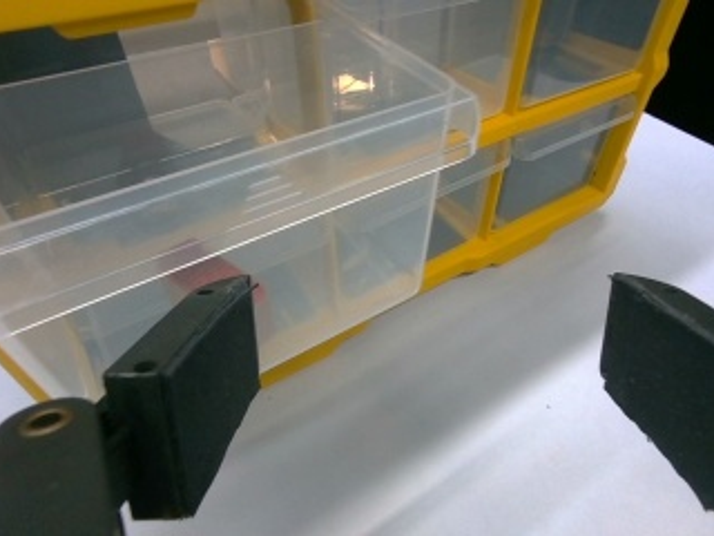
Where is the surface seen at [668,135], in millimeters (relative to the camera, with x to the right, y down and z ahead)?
(327, -140, 483)

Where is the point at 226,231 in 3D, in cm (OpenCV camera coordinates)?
(-2.6, -0.7, 9.9)

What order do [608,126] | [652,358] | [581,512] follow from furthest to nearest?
[608,126] > [581,512] > [652,358]

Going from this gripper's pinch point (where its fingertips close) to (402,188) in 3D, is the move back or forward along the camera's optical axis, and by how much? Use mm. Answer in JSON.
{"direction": "forward", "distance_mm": 26}

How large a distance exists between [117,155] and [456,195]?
19.2 cm

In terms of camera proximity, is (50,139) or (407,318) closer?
(50,139)

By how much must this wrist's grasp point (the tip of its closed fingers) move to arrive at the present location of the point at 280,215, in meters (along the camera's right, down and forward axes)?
(-0.034, -0.019, -0.009)

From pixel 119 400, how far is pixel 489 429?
23.5 centimetres

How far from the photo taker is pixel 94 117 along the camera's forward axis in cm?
16.2

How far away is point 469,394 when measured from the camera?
281mm

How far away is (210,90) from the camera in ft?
0.584

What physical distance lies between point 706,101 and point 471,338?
81.8 centimetres

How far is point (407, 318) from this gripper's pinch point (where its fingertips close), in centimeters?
21.1

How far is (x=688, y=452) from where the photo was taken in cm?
7.4

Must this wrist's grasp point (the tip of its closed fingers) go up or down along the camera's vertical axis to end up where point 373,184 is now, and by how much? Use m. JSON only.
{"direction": "up", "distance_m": 0.027}

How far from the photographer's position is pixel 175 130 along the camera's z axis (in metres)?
0.182

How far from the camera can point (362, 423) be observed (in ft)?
0.885

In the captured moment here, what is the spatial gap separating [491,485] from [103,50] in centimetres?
24.9

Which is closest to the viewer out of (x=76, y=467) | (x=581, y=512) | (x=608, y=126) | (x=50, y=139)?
(x=76, y=467)

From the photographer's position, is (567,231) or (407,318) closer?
(407,318)

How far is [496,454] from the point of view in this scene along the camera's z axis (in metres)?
0.255

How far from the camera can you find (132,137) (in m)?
0.174

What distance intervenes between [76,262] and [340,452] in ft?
0.656

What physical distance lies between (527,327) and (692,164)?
0.935ft

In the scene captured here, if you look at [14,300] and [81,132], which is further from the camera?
[81,132]

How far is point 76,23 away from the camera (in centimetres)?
14.2

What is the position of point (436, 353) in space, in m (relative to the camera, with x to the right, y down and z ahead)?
(0.050, 0.054, 0.301)
